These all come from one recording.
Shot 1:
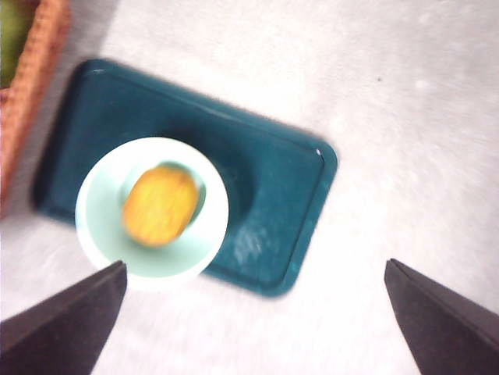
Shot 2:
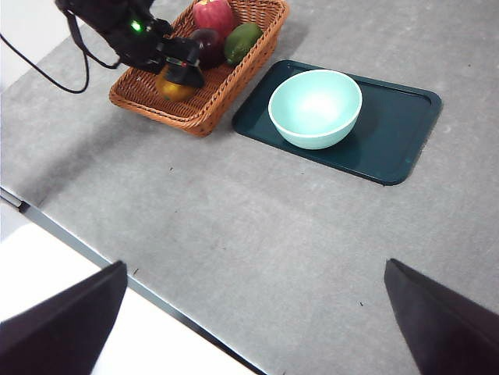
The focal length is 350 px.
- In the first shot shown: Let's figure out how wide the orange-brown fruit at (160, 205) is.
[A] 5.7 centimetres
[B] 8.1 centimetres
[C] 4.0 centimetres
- A
